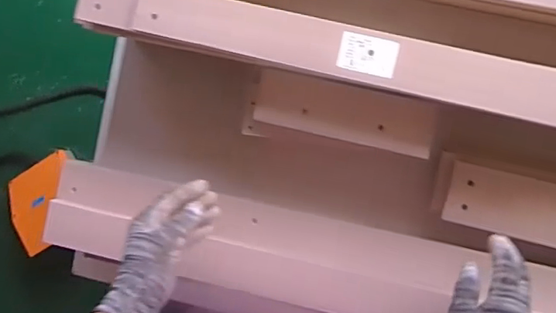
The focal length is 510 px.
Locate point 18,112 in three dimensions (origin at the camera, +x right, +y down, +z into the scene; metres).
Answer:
(-0.752, -0.129, 1.487)

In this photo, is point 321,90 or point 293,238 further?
point 293,238

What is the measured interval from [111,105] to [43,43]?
2.728 ft

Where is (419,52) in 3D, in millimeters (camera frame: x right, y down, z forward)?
(157, -116, 558)

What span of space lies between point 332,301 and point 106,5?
468 millimetres

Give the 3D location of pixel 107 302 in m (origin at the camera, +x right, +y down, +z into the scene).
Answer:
(-0.165, 0.141, 0.503)

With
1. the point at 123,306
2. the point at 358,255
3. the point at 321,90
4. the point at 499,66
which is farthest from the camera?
the point at 358,255

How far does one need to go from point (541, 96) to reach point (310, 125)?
26.0 cm

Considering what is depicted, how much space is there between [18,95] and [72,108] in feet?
0.501

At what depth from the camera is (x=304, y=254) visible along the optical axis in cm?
68.1

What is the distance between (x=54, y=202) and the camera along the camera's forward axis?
71.9 cm

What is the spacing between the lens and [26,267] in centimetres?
178.1

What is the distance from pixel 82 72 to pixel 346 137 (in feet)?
3.664

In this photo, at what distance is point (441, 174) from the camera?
2.213ft

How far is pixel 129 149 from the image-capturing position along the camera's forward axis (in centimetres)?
77.8

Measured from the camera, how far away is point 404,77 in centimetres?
56.5

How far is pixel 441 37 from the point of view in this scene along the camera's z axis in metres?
0.620

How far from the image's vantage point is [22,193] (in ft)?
4.612

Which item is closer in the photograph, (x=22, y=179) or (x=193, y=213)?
(x=193, y=213)

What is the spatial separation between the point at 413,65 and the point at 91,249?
0.519 m

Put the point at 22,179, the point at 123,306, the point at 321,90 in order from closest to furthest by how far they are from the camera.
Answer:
the point at 123,306, the point at 321,90, the point at 22,179

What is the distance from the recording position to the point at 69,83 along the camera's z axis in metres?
1.498

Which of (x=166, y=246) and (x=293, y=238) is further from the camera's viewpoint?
(x=293, y=238)
